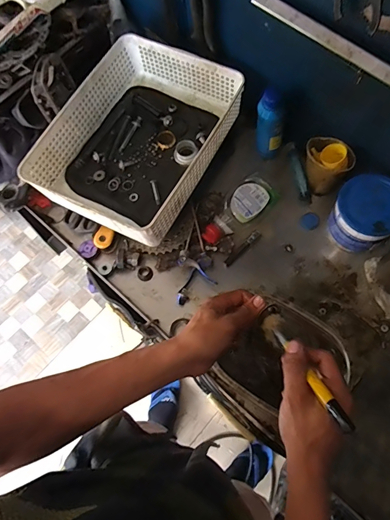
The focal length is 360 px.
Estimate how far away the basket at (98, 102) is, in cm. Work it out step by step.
Edges: (188, 52), (88, 219)
True span ≈ 33.5 cm
Span in pixels = √((188 - 88)² + (219 - 52)²) = 195 px
Depth = focal length × true span / span in pixels = 360 × 33.5 / 195 = 61.8 cm
